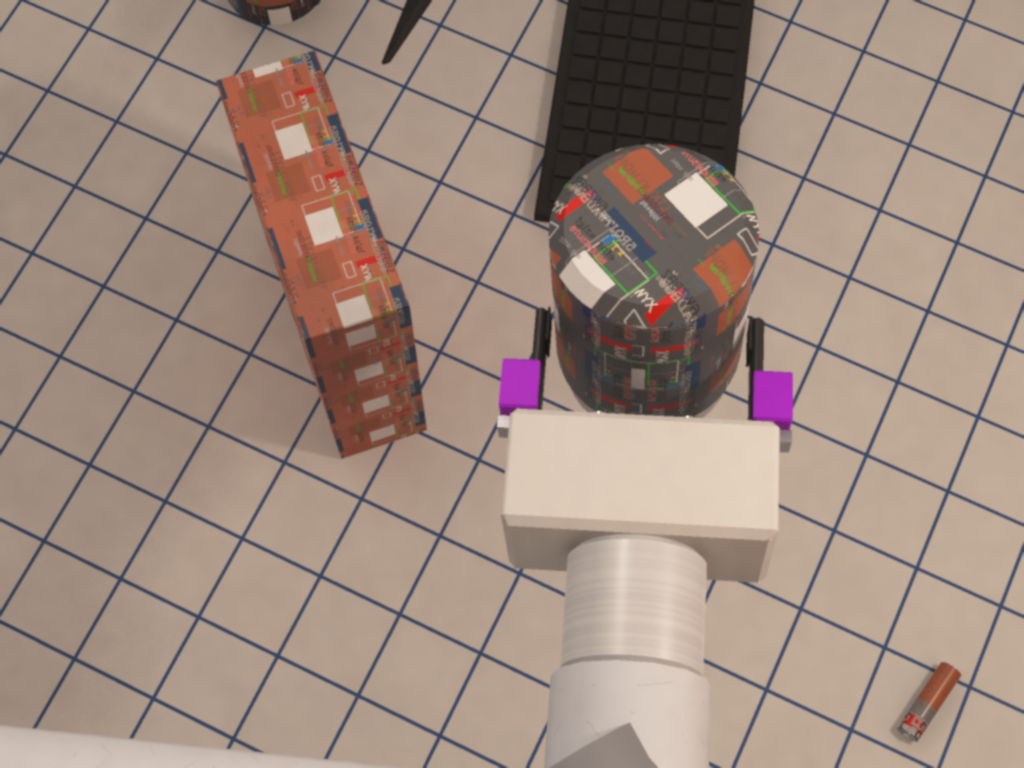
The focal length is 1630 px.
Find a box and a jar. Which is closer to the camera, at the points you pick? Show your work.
Box: pixel (328, 251), depth ≈ 86.7 cm
Jar: pixel (651, 281), depth ≈ 60.6 cm
Comparison: 60.6 < 86.7
Closer: jar
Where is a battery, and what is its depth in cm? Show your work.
Location: (929, 701)
Edges: (905, 737), (952, 666)
Size in pixels = √((952 − 905)² + (737 − 666)²) = 85 px
Real size ≈ 5.2 cm
Distance from the camera = focal length × real size ÷ size in pixels = 1630 × 5.2 ÷ 85 = 99.7 cm
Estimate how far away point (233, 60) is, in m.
1.14
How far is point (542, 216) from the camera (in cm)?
108.9
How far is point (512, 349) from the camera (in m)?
1.07
